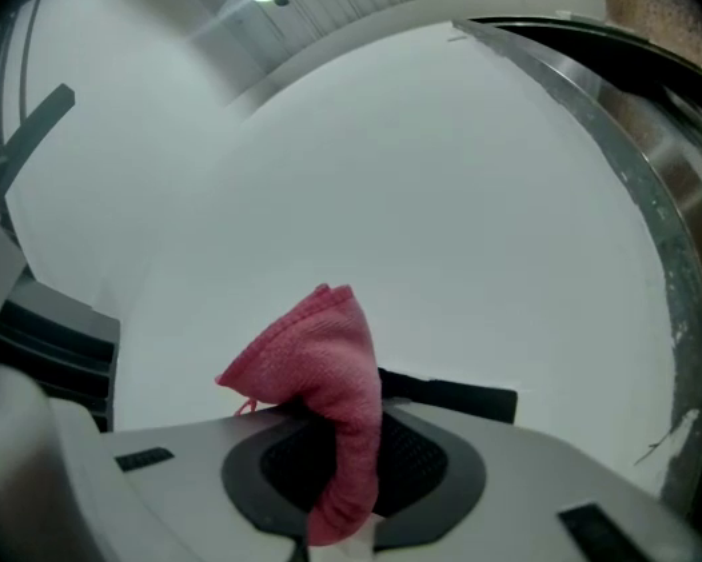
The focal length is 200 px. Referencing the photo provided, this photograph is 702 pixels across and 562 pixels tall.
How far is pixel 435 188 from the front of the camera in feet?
0.480

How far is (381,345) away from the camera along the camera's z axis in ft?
0.383

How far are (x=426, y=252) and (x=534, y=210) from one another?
83 mm

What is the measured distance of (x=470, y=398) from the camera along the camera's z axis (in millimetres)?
83

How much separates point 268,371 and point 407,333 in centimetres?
7.8

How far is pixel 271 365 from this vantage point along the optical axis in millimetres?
73

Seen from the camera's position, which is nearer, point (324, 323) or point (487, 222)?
point (324, 323)

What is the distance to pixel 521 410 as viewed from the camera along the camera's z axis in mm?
69

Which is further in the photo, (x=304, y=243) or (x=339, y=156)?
(x=339, y=156)

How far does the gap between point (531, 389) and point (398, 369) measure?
0.237 feet

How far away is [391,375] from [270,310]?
0.121 metres

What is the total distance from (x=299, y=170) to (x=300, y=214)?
10.4 centimetres

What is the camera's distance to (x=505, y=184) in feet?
0.391

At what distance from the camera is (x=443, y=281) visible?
11.5cm

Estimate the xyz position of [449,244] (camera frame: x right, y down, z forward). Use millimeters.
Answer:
(64, -24, 123)

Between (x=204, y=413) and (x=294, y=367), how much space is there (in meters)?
0.197

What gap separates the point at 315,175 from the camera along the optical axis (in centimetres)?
23.9

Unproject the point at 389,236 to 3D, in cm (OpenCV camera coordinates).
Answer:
(2.8, -3.3, 14.7)

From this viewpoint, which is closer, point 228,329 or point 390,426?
point 390,426

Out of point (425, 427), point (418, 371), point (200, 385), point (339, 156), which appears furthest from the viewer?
point (339, 156)

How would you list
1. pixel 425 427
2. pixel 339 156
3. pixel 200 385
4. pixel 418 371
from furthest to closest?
pixel 339 156, pixel 200 385, pixel 418 371, pixel 425 427

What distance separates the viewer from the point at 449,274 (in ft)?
0.378

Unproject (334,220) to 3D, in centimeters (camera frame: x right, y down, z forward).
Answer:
(-1.6, -5.6, 18.3)
